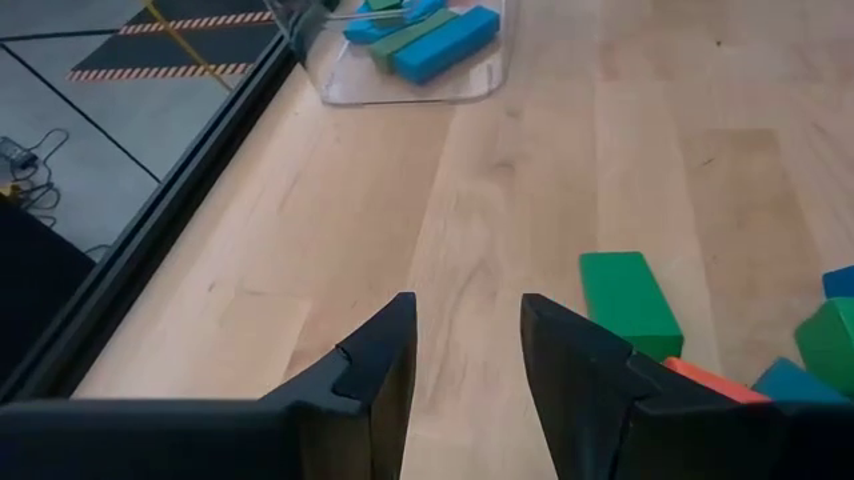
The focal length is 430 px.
1. Does the green block at 627,302 lie closer than 0.18 m to the tips of the claw?
A. Yes
B. No
A.
2. Approach-axis distance from fingertips to the long blue block at 463,35, please.
A. 0.514 m
B. 0.265 m
B.
3. The long blue block at 463,35 relative to the end effector axis, up/down, as seen from the wrist camera?
A. 0.093 m up
B. 0.093 m down
A.
